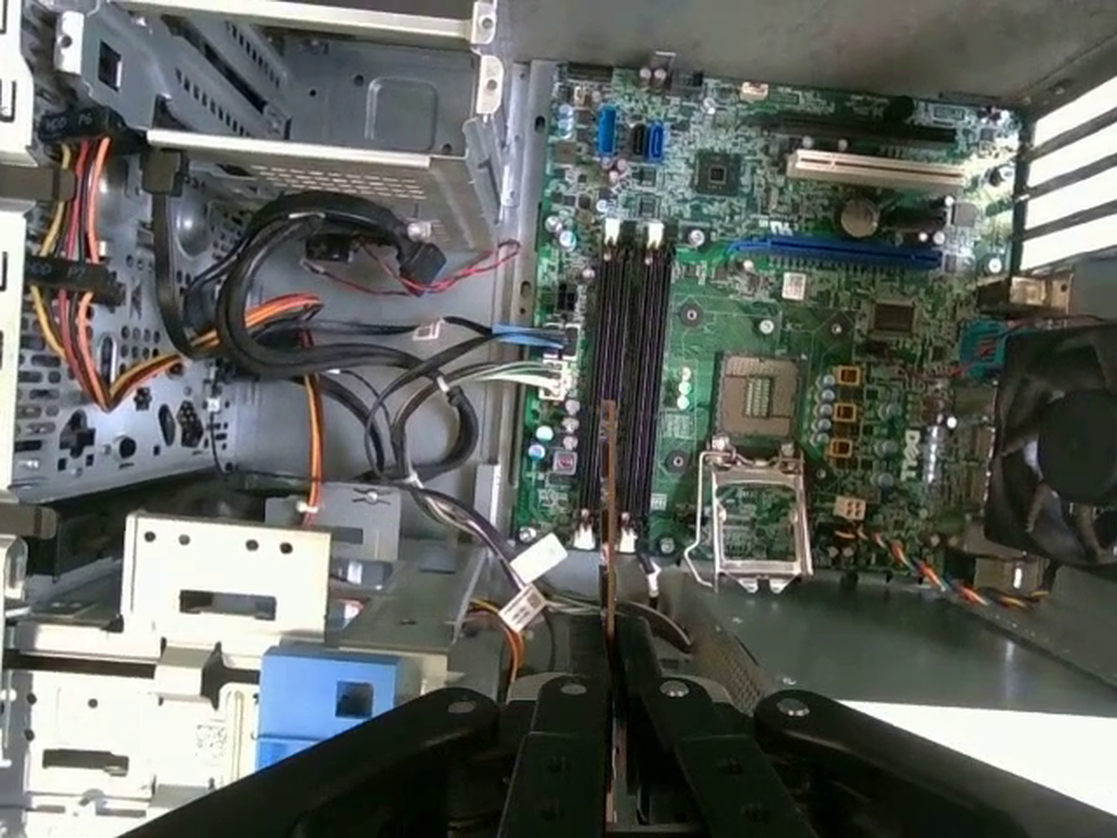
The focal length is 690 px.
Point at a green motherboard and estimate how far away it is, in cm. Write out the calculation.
Position in the image: (824, 318)
Edge pixels: (535, 303), (993, 341)
Size in the image = √((993 − 535)² + (341 − 303)²) = 460 px
Physical size ≈ 23.0 cm
Depth = focal length × physical size / size in the image = 690 × 23.0 / 460 = 34.5 cm
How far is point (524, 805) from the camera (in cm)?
7.7
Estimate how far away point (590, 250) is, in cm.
34.1
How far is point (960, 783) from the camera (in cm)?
8.5
